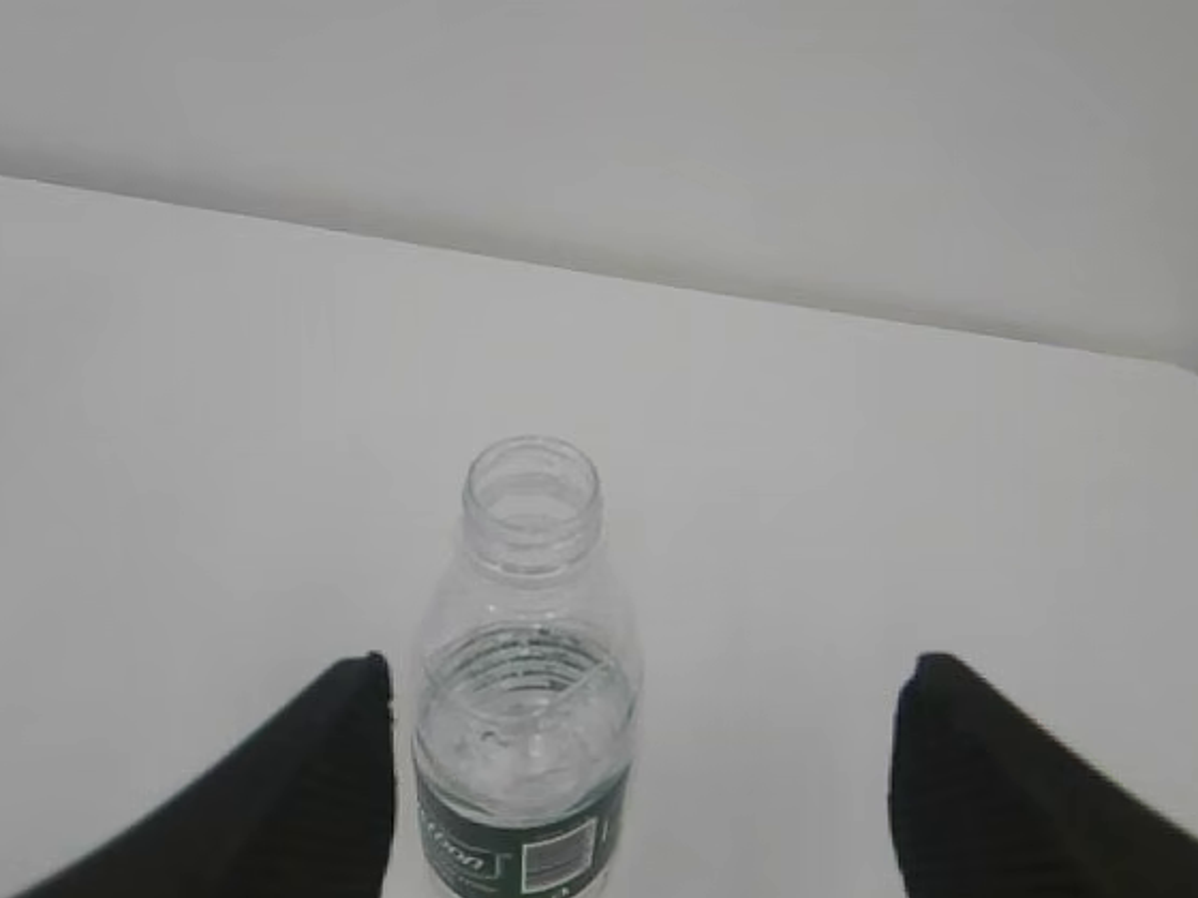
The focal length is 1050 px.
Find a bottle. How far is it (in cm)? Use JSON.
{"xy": [527, 651], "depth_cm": 25.0}
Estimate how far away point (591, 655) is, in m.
0.26
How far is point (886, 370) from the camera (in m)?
0.55
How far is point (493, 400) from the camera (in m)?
0.50
